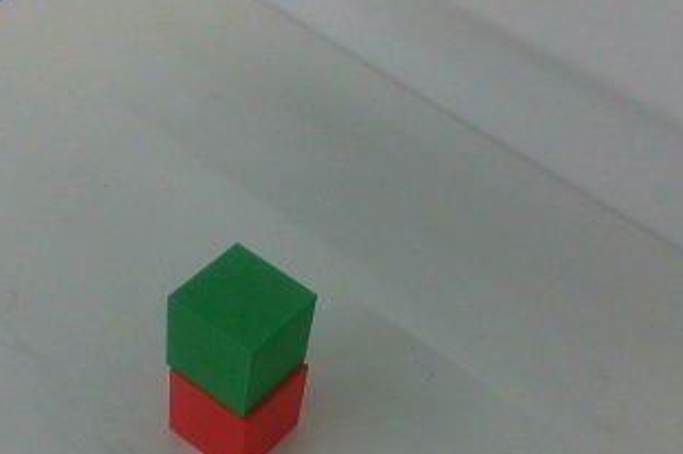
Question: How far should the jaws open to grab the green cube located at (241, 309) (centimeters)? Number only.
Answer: 7

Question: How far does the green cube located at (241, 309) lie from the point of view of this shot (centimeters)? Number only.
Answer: 46

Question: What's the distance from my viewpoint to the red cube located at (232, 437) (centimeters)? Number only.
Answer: 51

